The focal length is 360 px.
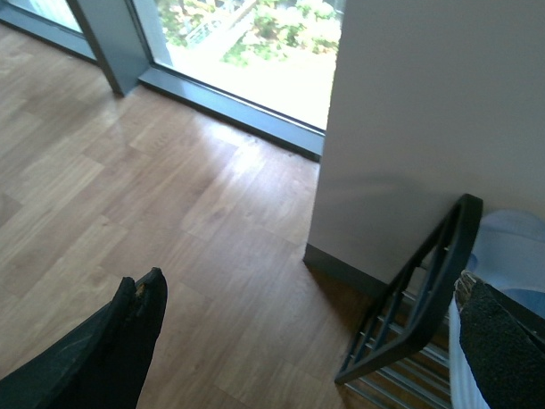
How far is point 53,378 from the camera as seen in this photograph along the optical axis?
0.199 feet

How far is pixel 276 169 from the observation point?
1.07 metres

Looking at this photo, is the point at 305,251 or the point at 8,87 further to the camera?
the point at 8,87

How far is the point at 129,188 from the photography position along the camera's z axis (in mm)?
1038

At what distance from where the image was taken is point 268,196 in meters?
1.02

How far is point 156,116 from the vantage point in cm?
120.3

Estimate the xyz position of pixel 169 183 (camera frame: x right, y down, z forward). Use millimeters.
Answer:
(-304, -62, 1049)

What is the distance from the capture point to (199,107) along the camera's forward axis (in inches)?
47.90

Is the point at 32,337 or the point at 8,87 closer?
the point at 32,337

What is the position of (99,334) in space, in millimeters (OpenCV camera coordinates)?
(-35, 26, 71)

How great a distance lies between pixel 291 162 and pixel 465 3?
0.81 metres

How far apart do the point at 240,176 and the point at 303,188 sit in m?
0.19

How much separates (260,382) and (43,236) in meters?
0.69

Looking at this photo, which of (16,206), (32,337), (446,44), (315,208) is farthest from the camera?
(16,206)

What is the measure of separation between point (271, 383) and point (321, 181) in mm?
459

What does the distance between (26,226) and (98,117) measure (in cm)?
42.8

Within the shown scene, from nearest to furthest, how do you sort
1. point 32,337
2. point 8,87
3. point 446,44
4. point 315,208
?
1. point 446,44
2. point 315,208
3. point 32,337
4. point 8,87

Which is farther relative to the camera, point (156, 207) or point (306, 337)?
point (156, 207)

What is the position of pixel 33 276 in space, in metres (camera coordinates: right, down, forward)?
(-0.607, 0.182, 0.902)

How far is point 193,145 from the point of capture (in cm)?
113.2

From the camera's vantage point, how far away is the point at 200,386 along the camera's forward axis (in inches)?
29.82

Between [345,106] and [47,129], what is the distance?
1.13m

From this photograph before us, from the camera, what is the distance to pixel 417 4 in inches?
11.89
